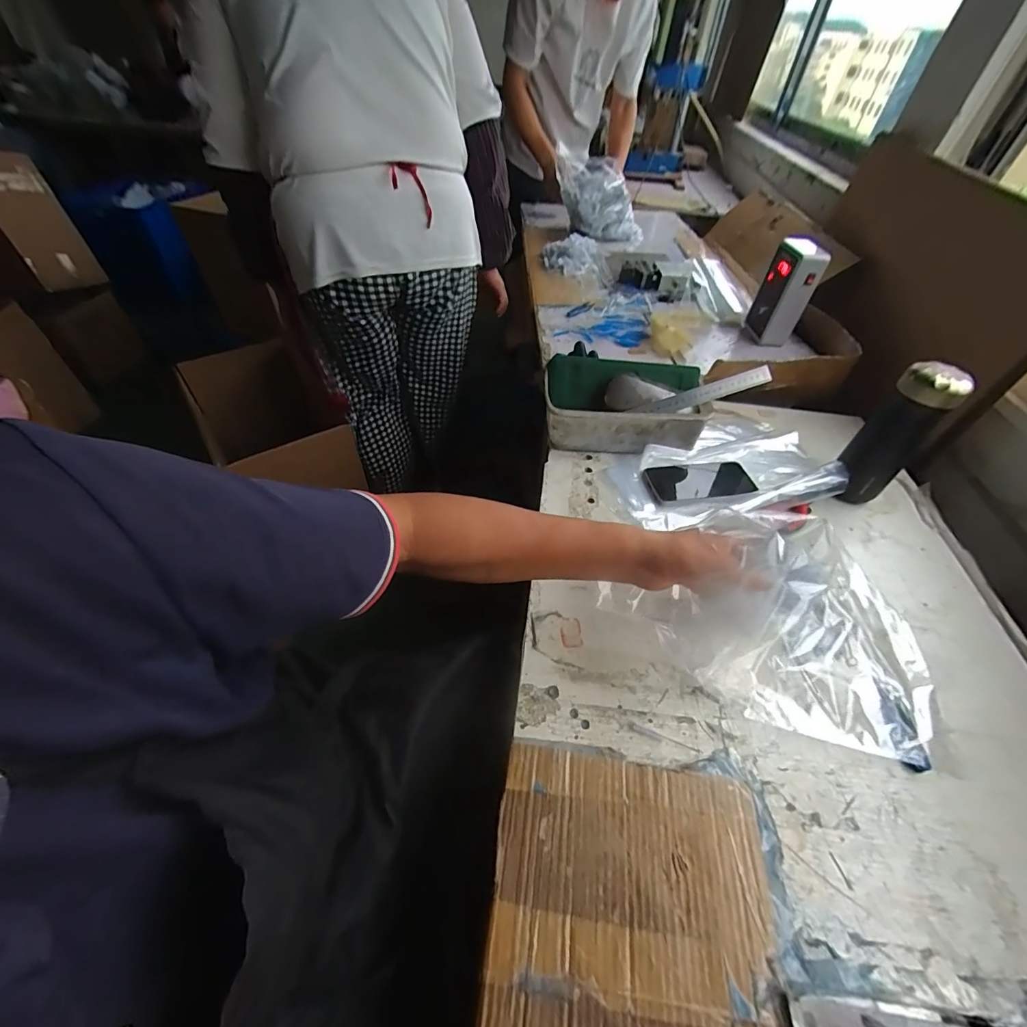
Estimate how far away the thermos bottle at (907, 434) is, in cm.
59.8
